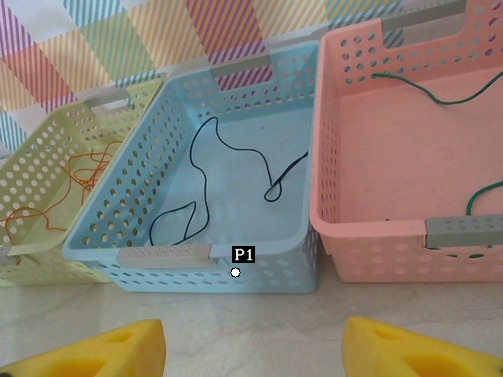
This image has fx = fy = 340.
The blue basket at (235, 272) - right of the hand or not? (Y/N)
N

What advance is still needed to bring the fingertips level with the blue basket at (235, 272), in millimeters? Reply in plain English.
That'd be 145 millimetres.

